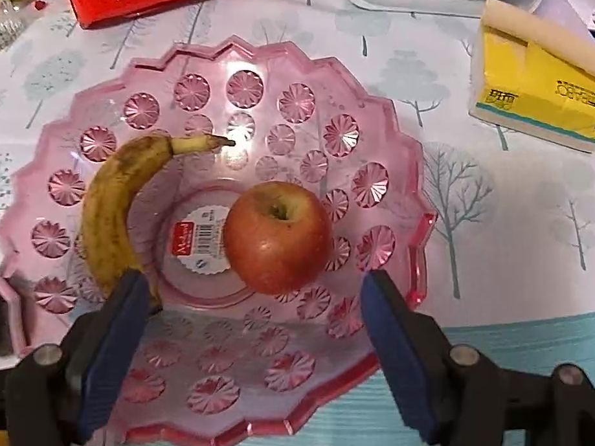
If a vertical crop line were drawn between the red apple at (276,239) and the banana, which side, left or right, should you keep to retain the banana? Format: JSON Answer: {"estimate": "left"}
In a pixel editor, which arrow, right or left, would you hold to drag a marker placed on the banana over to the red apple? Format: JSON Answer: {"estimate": "right"}
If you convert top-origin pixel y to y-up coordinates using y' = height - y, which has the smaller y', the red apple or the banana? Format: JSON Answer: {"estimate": "the red apple"}
